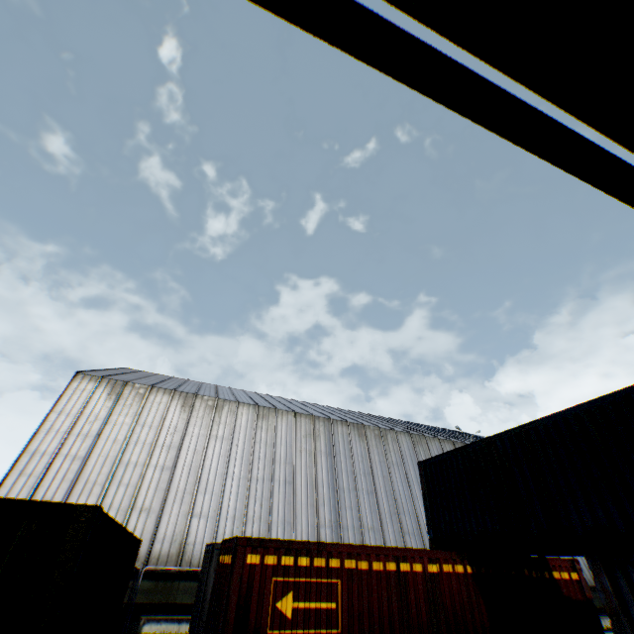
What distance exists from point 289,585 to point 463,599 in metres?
5.33

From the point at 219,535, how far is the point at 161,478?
4.33 m

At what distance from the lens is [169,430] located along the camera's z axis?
19.5 metres

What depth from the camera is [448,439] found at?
2786 centimetres

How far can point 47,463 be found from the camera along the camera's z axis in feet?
52.6

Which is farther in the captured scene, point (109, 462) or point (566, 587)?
point (109, 462)

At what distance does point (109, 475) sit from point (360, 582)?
14.6 meters

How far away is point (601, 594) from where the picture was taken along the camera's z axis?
6.79 meters

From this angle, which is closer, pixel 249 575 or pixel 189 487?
pixel 249 575

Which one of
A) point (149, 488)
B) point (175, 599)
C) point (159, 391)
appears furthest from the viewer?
point (159, 391)

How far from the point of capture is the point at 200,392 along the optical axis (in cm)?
2325

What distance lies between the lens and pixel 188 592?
575 inches

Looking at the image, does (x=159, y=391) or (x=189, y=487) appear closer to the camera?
(x=189, y=487)

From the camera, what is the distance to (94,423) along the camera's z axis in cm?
1819

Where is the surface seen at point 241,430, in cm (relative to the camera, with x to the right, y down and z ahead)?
(-506, 758, 2117)

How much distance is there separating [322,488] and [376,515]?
3.91m

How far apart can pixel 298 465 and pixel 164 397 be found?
32.3 ft

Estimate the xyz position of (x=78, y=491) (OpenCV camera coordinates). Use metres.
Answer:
(-11.78, 8.65, 15.68)

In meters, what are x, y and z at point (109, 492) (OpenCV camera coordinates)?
(-10.54, 8.93, 16.09)

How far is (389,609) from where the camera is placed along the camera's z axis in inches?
333

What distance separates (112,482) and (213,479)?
16.6ft

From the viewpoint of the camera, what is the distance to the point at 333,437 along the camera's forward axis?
23297 mm

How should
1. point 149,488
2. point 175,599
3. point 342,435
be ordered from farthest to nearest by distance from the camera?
1. point 342,435
2. point 149,488
3. point 175,599
